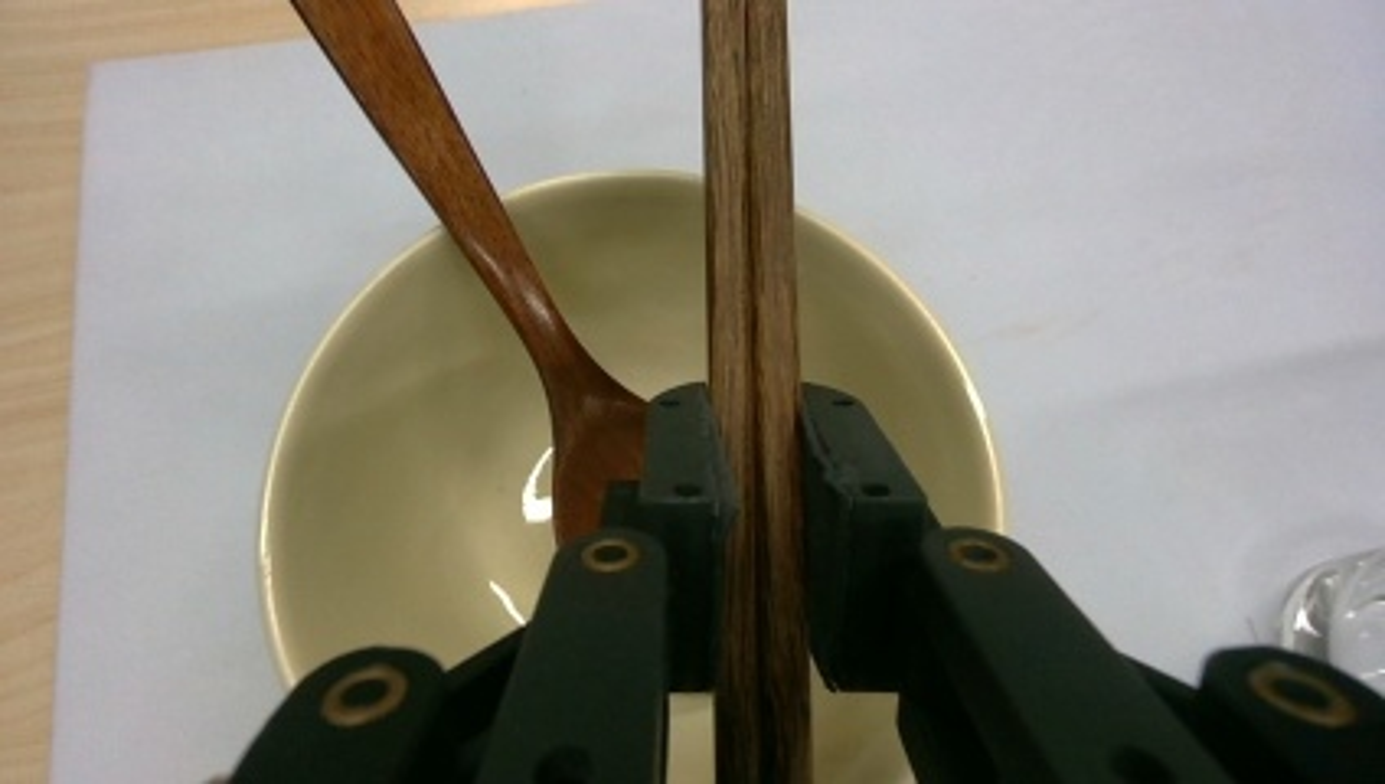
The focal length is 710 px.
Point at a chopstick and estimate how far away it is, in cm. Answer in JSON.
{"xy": [746, 145], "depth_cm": 9.5}
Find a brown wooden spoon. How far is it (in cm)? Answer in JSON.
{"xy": [426, 155], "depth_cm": 11.6}
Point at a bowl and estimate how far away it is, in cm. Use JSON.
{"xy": [406, 537], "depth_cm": 14.1}
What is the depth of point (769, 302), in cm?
9.3
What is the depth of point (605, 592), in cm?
6.4
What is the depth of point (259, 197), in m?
0.21
